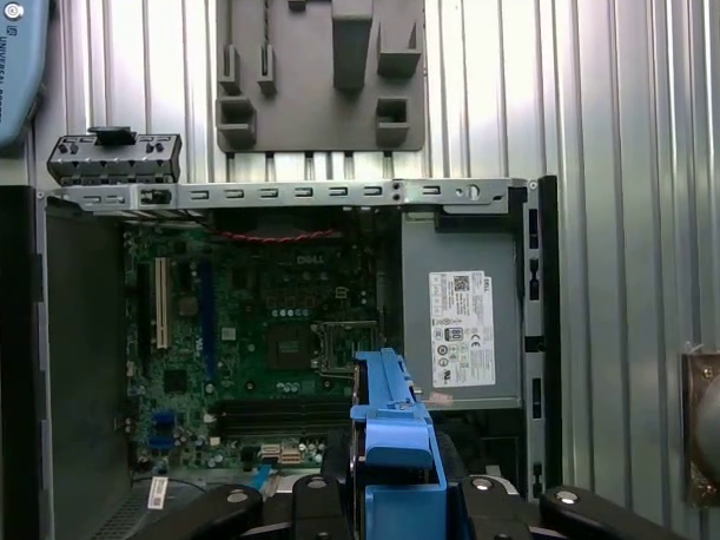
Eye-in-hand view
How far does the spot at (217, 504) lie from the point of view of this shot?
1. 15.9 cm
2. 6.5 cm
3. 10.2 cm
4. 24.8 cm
3

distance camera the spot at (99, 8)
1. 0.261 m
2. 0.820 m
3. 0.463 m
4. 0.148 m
3

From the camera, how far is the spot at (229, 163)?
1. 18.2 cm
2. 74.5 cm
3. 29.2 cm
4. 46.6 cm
4

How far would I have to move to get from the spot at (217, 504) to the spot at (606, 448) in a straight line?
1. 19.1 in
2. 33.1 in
1

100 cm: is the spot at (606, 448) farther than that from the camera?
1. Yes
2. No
2

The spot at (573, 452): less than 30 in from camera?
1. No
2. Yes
2

